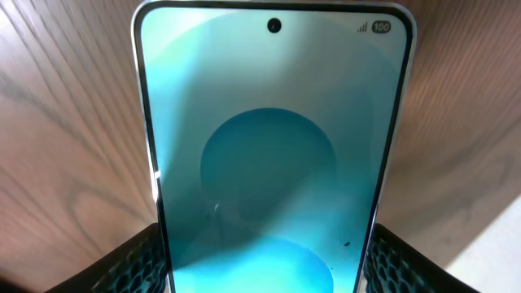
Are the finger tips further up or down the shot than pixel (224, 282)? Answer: up
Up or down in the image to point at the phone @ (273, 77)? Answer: up
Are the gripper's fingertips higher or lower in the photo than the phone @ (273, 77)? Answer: lower
